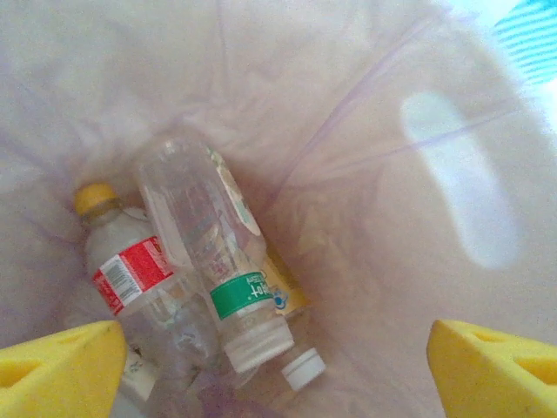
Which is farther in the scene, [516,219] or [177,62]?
[177,62]

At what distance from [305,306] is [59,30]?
222mm

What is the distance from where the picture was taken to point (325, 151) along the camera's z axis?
22.6 centimetres

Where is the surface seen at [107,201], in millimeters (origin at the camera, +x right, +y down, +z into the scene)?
(-120, -6, 245)

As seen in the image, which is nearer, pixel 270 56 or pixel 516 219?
pixel 516 219

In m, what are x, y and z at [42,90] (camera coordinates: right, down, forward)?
(-0.107, -0.056, 0.157)

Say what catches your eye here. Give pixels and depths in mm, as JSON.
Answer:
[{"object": "green label", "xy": [240, 295], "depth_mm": 206}, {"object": "yellow cap", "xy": [95, 198], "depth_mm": 242}, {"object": "pink-lined bin", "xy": [418, 262], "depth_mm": 191}]

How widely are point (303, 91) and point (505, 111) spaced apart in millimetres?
101

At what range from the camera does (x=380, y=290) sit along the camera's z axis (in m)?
0.220

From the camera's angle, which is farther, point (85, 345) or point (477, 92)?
point (477, 92)

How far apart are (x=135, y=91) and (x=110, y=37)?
3.7cm

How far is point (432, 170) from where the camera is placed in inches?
6.69

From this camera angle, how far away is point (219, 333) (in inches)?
8.21

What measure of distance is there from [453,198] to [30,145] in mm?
214

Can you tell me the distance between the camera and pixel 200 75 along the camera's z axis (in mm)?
192

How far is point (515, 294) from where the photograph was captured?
139 mm

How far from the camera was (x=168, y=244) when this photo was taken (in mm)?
224

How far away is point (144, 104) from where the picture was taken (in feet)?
0.660
